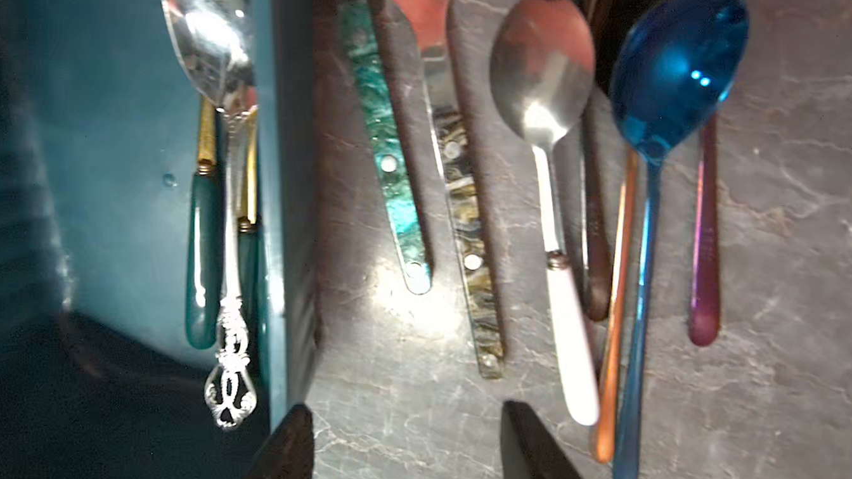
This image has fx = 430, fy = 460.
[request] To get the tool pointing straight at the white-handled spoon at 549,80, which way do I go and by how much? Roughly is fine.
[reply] right by 0.05 m, up by 0.05 m
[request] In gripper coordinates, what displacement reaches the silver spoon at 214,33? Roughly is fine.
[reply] left by 0.07 m, up by 0.07 m, forward by 0.09 m
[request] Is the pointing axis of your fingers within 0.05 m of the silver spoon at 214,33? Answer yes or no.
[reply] no
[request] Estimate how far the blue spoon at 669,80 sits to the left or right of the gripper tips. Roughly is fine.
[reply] right by 0.08 m
